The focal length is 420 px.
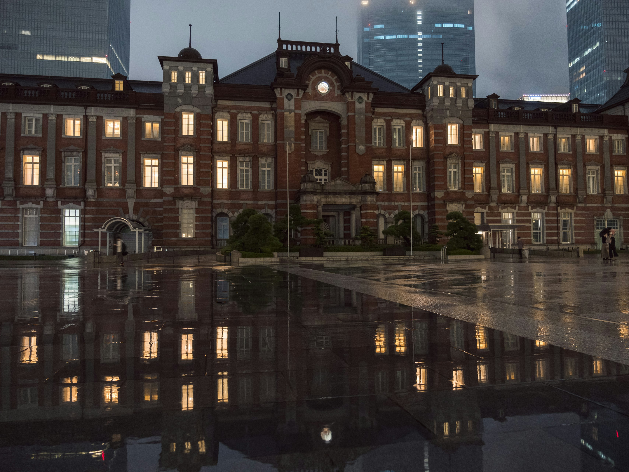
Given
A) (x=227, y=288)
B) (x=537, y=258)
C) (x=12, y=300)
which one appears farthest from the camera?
(x=537, y=258)

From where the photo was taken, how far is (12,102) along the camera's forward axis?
3868cm

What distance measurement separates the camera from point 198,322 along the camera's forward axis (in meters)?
6.70

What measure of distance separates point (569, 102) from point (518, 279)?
1812 inches

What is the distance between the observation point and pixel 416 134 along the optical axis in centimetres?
4482

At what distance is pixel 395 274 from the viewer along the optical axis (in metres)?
16.5

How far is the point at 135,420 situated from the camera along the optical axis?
2969 mm

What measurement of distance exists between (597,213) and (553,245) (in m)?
6.72

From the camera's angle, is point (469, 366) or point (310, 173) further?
point (310, 173)

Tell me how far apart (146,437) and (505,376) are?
307cm

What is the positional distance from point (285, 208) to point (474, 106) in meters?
25.4

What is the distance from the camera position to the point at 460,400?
329 centimetres

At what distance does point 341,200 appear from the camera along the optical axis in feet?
126

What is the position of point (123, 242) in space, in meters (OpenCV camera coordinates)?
(-12.38, 0.42, 27.51)

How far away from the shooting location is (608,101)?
169 ft

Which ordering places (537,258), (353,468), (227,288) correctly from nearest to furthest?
(353,468), (227,288), (537,258)

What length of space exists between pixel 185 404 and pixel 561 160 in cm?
5402

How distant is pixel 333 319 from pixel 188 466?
4.51m

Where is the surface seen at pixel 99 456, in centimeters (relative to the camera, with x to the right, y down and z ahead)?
(-127, 130, 250)

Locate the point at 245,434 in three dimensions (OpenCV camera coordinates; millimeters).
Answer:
(-449, 1289, 2753)

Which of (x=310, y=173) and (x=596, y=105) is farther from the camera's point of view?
(x=596, y=105)

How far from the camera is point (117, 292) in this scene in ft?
35.4

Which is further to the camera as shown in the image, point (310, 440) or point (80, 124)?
point (80, 124)
